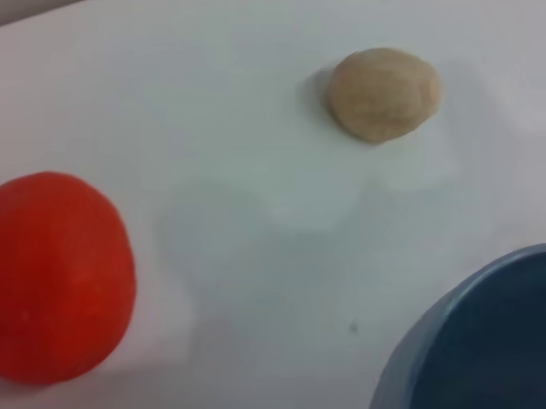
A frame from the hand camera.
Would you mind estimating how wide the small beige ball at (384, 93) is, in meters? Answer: 0.064 meters
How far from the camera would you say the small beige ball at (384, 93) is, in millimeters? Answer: 344 millimeters
